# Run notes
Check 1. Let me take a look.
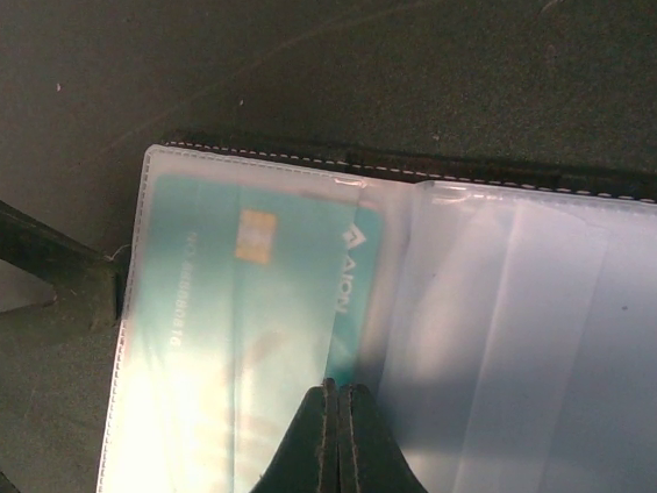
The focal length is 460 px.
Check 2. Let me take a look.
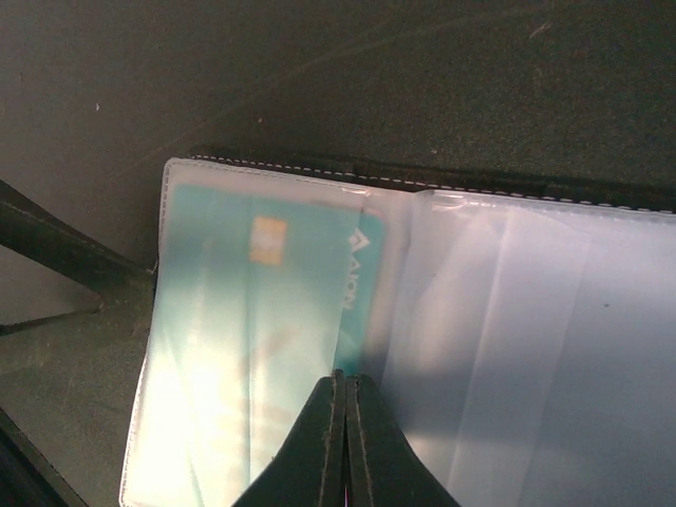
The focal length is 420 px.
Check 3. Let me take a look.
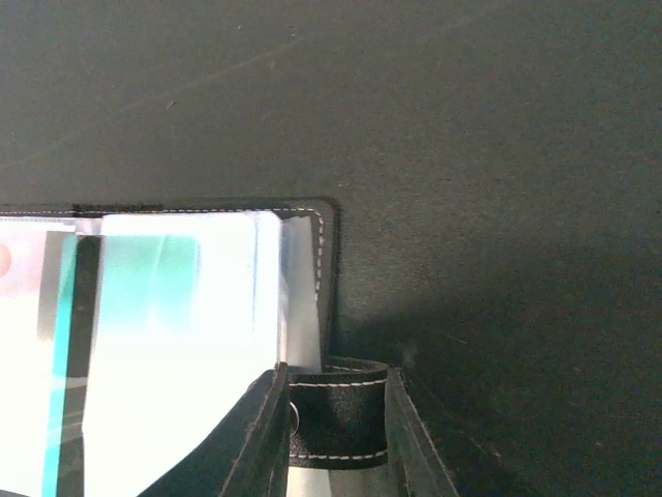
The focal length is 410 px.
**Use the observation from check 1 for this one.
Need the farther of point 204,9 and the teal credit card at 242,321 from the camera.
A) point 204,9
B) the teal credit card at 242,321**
A) point 204,9

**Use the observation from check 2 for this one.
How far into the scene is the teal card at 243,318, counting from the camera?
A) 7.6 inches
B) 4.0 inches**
B) 4.0 inches

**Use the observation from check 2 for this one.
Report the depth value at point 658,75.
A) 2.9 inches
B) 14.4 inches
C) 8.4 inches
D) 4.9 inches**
A) 2.9 inches

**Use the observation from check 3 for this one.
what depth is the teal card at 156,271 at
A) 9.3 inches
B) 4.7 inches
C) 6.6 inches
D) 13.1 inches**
B) 4.7 inches

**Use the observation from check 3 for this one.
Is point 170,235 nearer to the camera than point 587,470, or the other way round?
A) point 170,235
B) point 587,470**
B) point 587,470

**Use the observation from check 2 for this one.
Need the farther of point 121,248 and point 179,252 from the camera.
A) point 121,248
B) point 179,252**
A) point 121,248

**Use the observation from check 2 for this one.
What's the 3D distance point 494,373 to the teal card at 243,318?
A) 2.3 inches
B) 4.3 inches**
A) 2.3 inches

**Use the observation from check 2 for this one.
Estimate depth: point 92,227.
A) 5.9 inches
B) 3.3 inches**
A) 5.9 inches

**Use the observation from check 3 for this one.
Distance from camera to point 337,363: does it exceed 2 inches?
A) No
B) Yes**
B) Yes

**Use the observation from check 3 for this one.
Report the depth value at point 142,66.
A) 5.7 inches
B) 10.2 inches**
A) 5.7 inches

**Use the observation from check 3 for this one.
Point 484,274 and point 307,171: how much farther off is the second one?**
0.8 inches.

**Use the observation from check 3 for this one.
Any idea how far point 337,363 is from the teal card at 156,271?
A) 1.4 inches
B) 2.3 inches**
B) 2.3 inches

